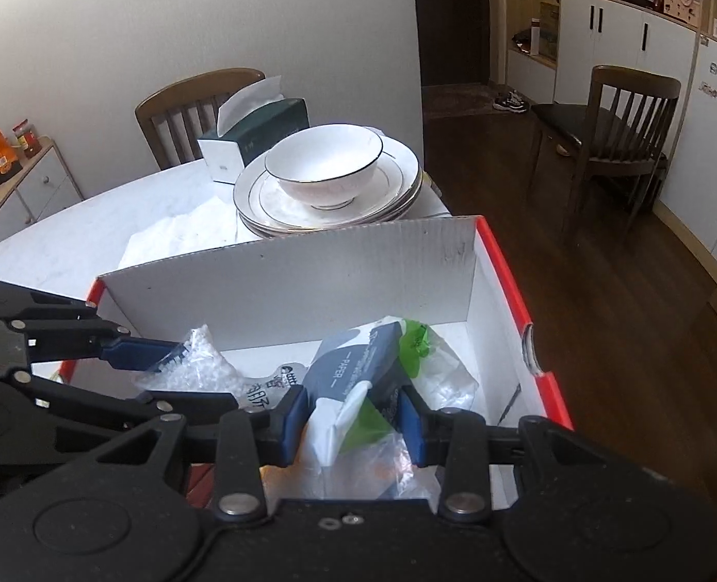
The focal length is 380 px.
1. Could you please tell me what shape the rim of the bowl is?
Round, like a circle
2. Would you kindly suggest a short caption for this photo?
Gripper holding packaging over an open box
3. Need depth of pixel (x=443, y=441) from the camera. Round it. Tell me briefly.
Estimated at 4 inches.
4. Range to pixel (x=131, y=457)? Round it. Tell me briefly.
Looks like 3 inches.
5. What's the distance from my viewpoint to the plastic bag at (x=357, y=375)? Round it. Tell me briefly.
Roughly 5 inches from the viewpoint.
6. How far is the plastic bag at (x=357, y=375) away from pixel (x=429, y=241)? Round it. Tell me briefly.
That's roughly 5 inches.
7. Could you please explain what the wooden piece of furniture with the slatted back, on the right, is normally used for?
It is a chair, which is normally used for sitting on.
